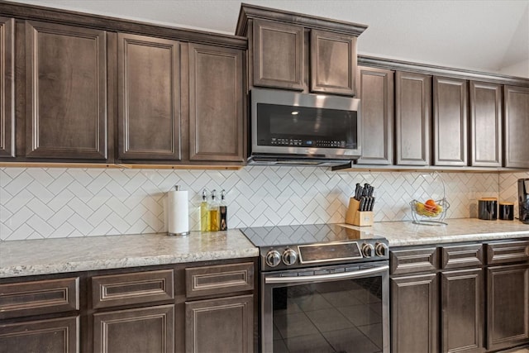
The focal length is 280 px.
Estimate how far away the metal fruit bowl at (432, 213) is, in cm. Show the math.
Edge pixels: (409, 205), (449, 205)
Physical size ≈ 36.3 cm
Apparent size = 449 − 409 = 40 px
Distance = focal length × physical size / apparent size = 280 × 36.3 / 40 = 254.1 cm
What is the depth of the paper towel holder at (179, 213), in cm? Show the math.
Edge pixels: (177, 184), (178, 236)
Physical size ≈ 35.8 cm
Apparent size = √((178 − 177)² + (236 − 184)²) = 52 px
Distance = focal length × physical size / apparent size = 280 × 35.8 / 52 = 192.8 cm
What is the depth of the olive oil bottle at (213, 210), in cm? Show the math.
Edge pixels: (213, 189), (213, 231)
Physical size ≈ 32.0 cm
Apparent size = 231 − 189 = 42 px
Distance = focal length × physical size / apparent size = 280 × 32.0 / 42 = 213.3 cm
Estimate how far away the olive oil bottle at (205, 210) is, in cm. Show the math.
Edge pixels: (204, 188), (204, 231)
Physical size ≈ 33.1 cm
Apparent size = 231 − 188 = 43 px
Distance = focal length × physical size / apparent size = 280 × 33.1 / 43 = 215.5 cm
